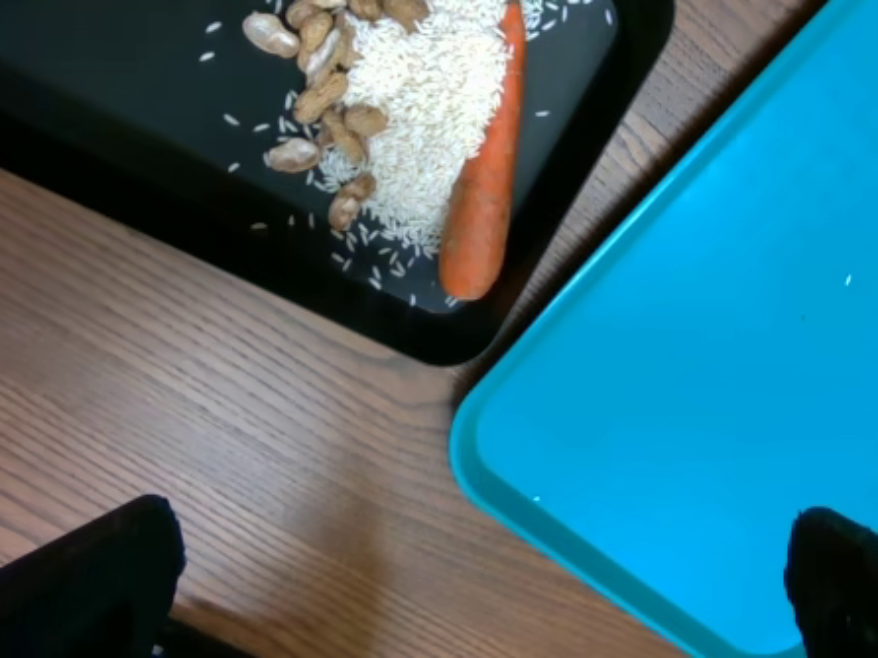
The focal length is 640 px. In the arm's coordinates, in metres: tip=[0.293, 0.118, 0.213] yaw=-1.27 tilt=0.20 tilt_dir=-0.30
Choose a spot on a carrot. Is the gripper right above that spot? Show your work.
Carrot: at (477, 223)
Where the gripper would land: (434, 249)
Error right in the image ≈ 0.019 m
Error up in the image ≈ 0.014 m
Image right, in the arm's axes = (cos(yaw), sin(yaw)) = (cos(-1.27), sin(-1.27)) = (0.296, -0.955)
Image up, in the arm's axes = (-sin(yaw), cos(yaw)) = (0.955, 0.296)
Move = error right × image right + error up × image up = 0.019 × (0.296, -0.955) + 0.014 × (0.955, 0.296) = (0.019, -0.014) m
New position = tip + move = (0.293, 0.118) + (0.019, -0.014) = (0.312, 0.104) m
Distance to move = √(0.019² + (-0.014)²) = 0.024 m
Lined up (within 0.02 m)? 0.024 ≥ 0.02, so no
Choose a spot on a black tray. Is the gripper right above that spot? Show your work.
Black tray: at (44, 113)
Where the gripper would land: (434, 249)
Error right in the image ≈ -0.163 m
Error up in the image ≈ 0.058 m
Image right, in the arm's axes = (cos(yaw), sin(yaw)) = (cos(-1.27), sin(-1.27)) = (0.296, -0.955)
Image up, in the arm's axes = (-sin(yaw), cos(yaw)) = (0.955, 0.296)
Move = error right × image right + error up × image up = -0.163 × (0.296, -0.955) + 0.058 × (0.955, 0.296) = (0.007, 0.173) m
New position = tip + move = (0.293, 0.118) + (0.007, 0.173) = (0.300, 0.291) m
Distance to move = √(0.007² + 0.173²) = 0.173 m
Lined up (within 0.02 m)? 0.173 ≥ 0.02, so no
